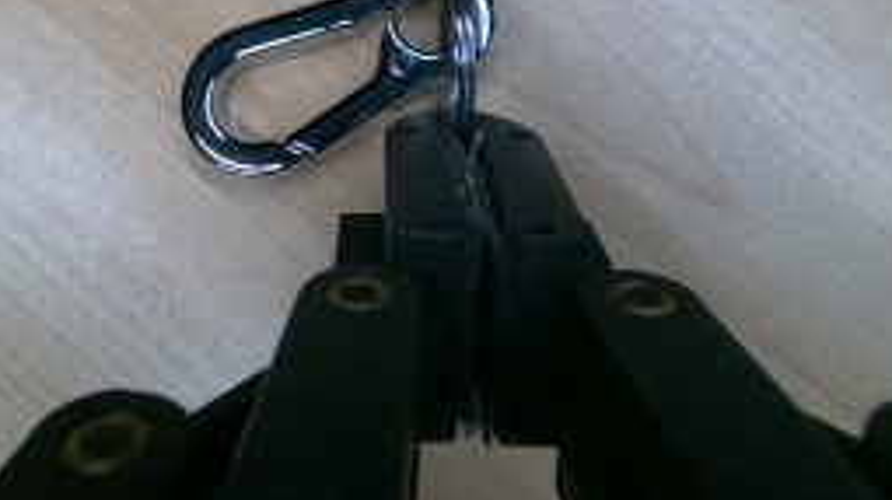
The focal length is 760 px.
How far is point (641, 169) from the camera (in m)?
0.115
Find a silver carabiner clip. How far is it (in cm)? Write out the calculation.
Location: (414, 71)
Edge pixels: (188, 125), (490, 14)
Span in the image = √((490 − 188)² + (125 − 14)²) = 322 px
Real span ≈ 4.9 cm
Distance from the camera = focal length × real span / span in the image = 760 × 4.9 / 322 = 11.6 cm
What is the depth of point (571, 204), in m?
0.081
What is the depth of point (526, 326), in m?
0.078
